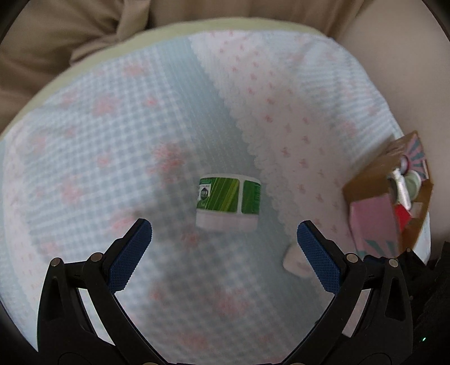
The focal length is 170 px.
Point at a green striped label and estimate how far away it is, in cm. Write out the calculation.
Position in the image: (218, 193)
Edge pixels: (216, 210), (220, 177)
Apparent span = sqrt((220 - 216)**2 + (210 - 177)**2) = 33 px
True span ~ 3.2 cm
Distance = focal length * true span / apparent span = 170 * 3.2 / 33 = 16.5 cm
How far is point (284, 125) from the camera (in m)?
0.259
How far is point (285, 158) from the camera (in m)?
0.244
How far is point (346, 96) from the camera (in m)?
0.314
